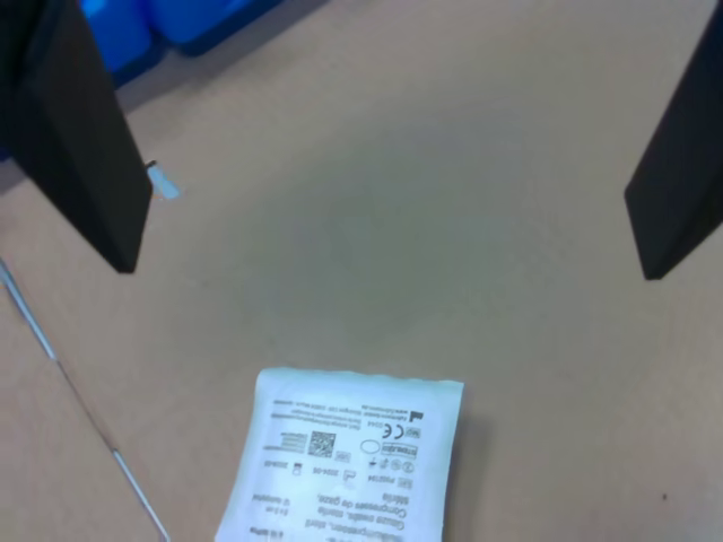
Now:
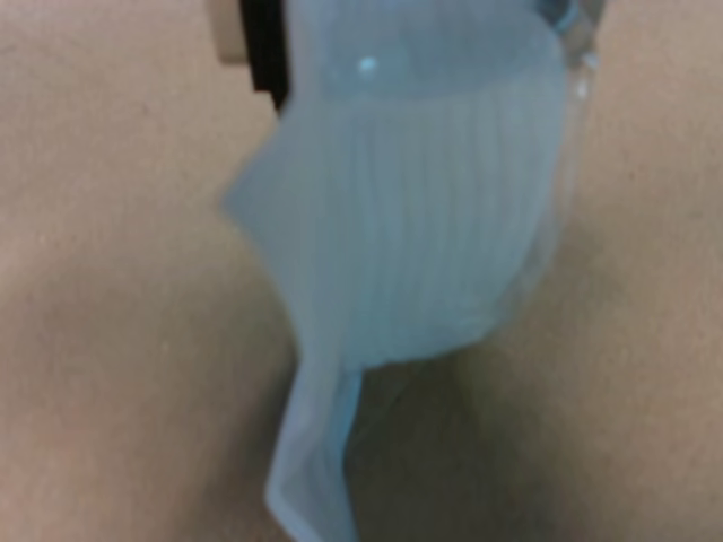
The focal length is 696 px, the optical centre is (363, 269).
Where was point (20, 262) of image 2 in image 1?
[188, 426]
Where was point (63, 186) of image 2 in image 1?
[211, 384]
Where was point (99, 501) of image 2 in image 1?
out of view
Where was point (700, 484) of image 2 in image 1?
out of view
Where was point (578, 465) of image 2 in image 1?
out of view
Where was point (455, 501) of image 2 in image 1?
out of view
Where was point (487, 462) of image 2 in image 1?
out of view
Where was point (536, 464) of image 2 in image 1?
out of view
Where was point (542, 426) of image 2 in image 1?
out of view
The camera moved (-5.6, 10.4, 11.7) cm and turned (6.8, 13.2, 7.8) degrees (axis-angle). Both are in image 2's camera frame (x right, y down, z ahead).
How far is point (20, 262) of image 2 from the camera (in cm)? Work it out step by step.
In image 1: (188, 426)
Lens distortion: small
Corrected for the turn = (188, 426) rotated by (-6.8, -13.2, -7.8) degrees = (26, 572)
Shift in y = 572 - 262 = 310 px
Pixels from centre = 572 - 269 = 303 px
Depth = (focal length * move down - pixels from centre * move ahead) / shift = (696 * 10.4 - 303 * 11.7) / 310 = (7238.4 - 3545.1) / 310 = 3693.3 / 310 = 11.9 cm
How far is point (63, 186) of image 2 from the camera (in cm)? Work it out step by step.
In image 1: (211, 384)
Lens distortion: small
Corrected for the turn = (211, 384) rotated by (-6.8, -13.2, -7.8) degrees = (49, 518)
Shift in y = 518 - 186 = 332 px
Pixels from centre = 518 - 269 = 249 px
Depth = (focal length * move down - pixels from centre * move ahead) / shift = (696 * 10.4 - 249 * 11.7) / 332 = (7238.4 - 2913.3) / 332 = 4325.1 / 332 = 13.0 cm
